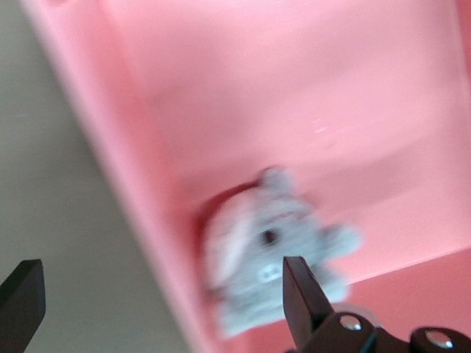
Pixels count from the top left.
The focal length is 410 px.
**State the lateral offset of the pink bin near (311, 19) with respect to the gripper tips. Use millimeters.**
right 94 millimeters

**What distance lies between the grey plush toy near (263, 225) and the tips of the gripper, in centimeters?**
10.7 centimeters

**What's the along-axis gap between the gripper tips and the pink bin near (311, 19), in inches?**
4.8 inches

